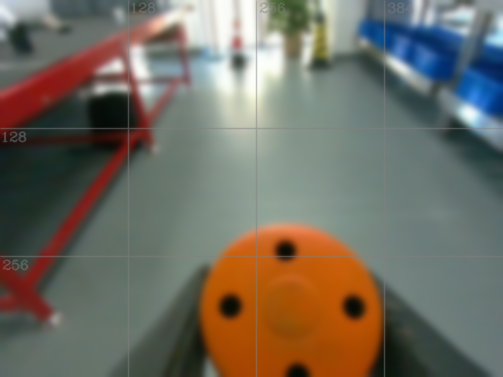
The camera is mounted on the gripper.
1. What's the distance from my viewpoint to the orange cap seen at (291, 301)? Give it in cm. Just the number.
7.1
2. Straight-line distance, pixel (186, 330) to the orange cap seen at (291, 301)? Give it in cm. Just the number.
2.4
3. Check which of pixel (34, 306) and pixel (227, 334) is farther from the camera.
pixel (34, 306)
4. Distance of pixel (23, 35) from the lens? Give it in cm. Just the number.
155.1
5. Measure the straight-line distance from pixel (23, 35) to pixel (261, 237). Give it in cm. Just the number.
202.7
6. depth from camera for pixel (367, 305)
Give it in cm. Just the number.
7.3
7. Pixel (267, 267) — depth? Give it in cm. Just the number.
7.5
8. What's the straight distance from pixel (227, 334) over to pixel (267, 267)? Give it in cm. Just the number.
1.7
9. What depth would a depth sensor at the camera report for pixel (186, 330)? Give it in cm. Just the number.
7.0
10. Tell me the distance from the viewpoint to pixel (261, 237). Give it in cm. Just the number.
7.9
